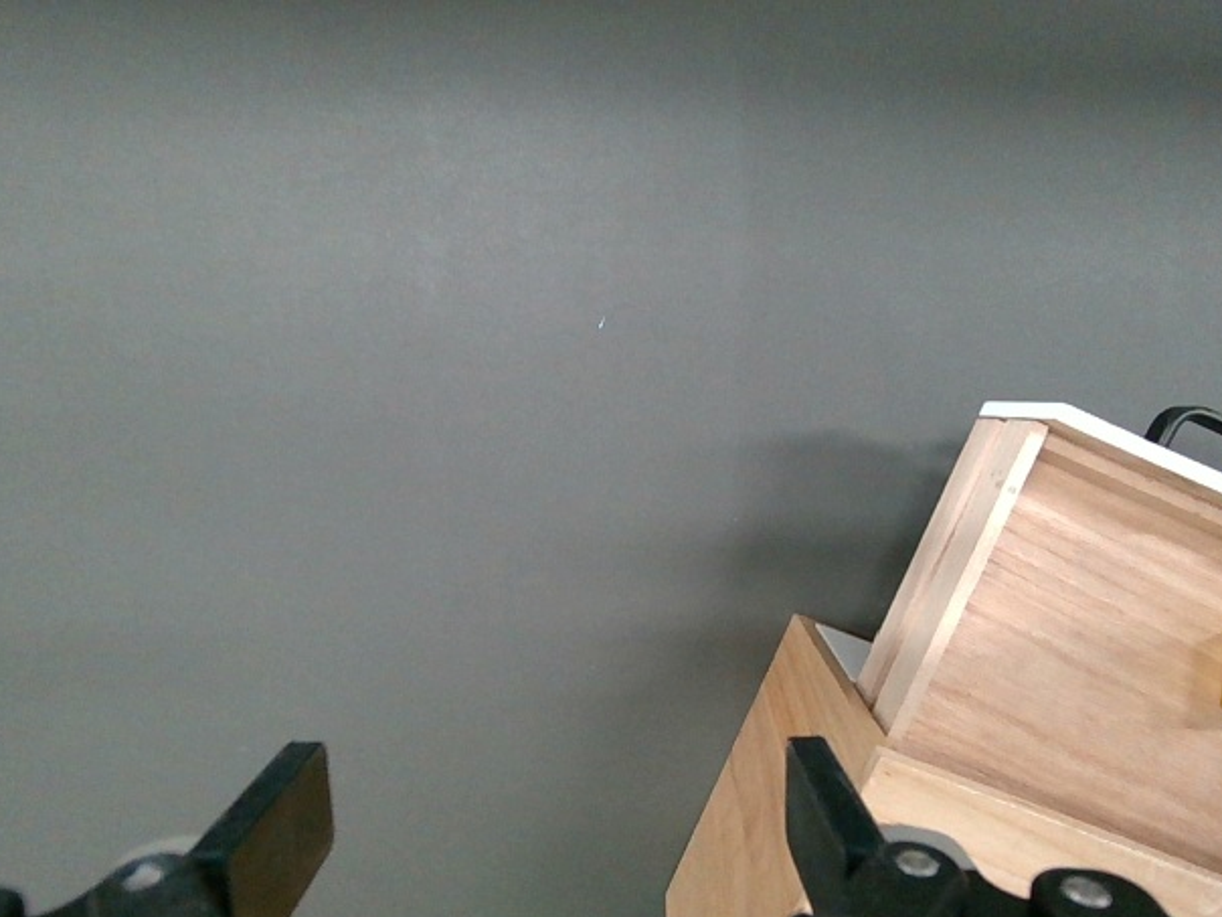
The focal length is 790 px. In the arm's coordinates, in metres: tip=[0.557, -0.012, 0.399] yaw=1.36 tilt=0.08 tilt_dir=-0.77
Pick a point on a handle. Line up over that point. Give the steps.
Handle: pixel (1164, 426)
Going straight down, the gripper lands at: (621, 493)
Offset right in the image ≈ 0.292 m
Offset up in the image ≈ 0.053 m
Image right, in the arm's axes = (cos(yaw), sin(yaw)) = (cos(1.36), sin(1.36)) = (0.209, 0.978)
Image up, in the arm's axes = (-sin(yaw), cos(yaw)) = (-0.978, 0.209)
Move = offset right × image right + offset up × image up = 0.292 × (0.209, 0.978) + 0.053 × (-0.978, 0.209) = (0.009, 0.297) m
Target = tip + move = (0.557, -0.012) + (0.009, 0.297) = (0.566, 0.285) m
Distance to move = √(0.009² + 0.297²) = 0.297 m
Lined up already (within 0.02 m)? 0.297 ≥ 0.02, so no
